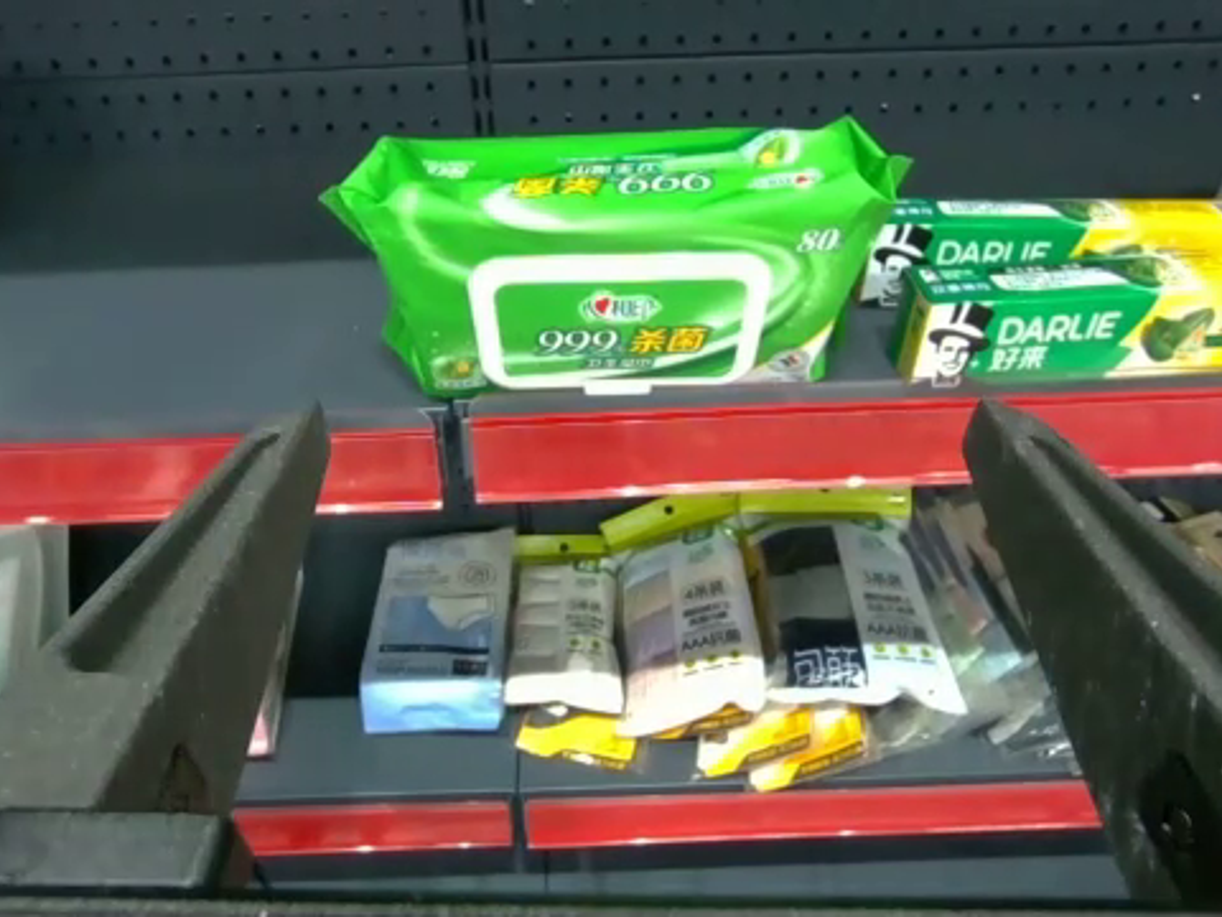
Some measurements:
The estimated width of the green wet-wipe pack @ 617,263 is 10 centimeters.
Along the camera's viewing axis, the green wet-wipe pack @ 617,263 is 31 centimeters out.
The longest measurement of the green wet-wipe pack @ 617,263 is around 18 centimeters.
